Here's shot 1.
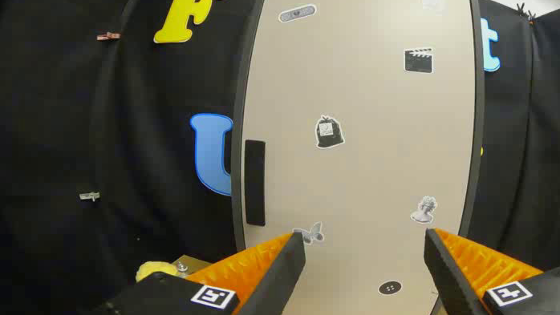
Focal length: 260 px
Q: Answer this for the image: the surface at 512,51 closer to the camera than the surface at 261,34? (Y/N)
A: N
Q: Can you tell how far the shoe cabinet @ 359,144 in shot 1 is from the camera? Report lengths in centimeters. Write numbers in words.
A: Thirty-six centimetres
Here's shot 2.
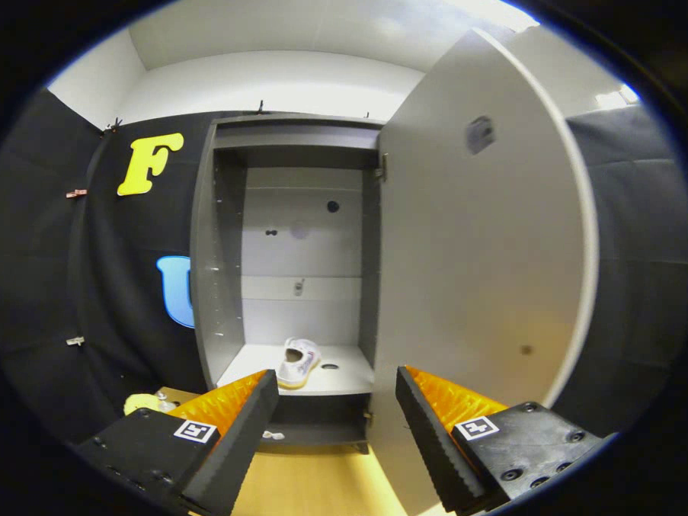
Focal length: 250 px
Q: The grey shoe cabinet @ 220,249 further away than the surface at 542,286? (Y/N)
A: Y
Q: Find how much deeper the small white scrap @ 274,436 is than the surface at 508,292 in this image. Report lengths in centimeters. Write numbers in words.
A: Twenty-seven centimetres
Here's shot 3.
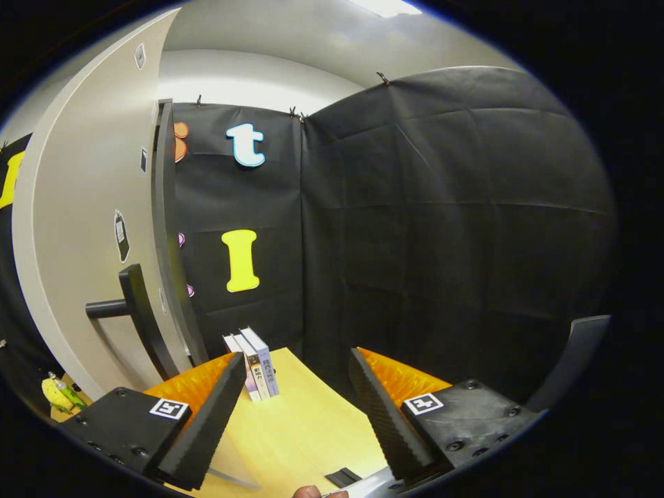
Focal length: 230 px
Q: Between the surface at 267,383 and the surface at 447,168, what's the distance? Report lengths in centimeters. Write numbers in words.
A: Ninety-four centimetres
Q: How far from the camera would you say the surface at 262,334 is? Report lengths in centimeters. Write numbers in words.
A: Ninety-three centimetres
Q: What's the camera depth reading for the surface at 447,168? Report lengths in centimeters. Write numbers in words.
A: Fifty-eight centimetres
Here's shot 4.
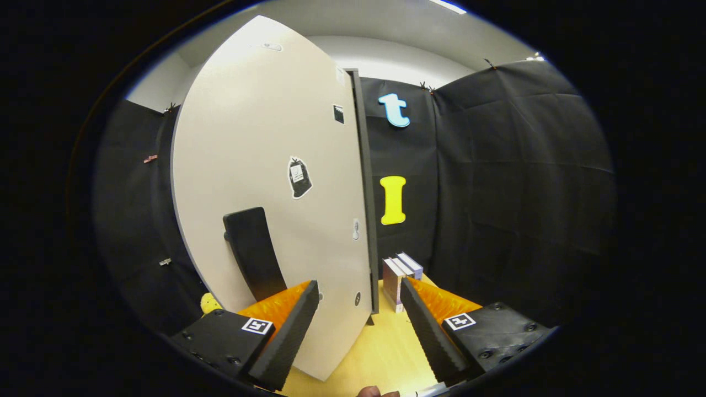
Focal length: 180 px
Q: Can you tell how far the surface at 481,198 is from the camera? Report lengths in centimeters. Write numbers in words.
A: Seventy-four centimetres
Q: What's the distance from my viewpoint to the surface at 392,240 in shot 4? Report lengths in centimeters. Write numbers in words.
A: Ninety-five centimetres
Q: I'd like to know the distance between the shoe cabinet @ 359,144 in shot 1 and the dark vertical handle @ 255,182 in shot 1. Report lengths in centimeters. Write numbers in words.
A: Seventeen centimetres
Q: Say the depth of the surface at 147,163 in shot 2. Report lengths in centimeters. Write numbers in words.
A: Seventy centimetres
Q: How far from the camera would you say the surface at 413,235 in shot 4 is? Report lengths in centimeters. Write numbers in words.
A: Ninety-seven centimetres
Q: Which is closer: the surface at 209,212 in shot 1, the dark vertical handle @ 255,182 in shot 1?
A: The dark vertical handle @ 255,182 in shot 1
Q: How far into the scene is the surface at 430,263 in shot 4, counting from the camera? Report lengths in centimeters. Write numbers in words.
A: One hundred four centimetres
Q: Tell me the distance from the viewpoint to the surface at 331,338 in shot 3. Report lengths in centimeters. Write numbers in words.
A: Ninety-nine centimetres
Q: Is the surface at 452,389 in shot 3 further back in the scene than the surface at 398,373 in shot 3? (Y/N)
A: N
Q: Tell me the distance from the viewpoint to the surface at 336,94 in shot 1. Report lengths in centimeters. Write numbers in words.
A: Thirty-six centimetres
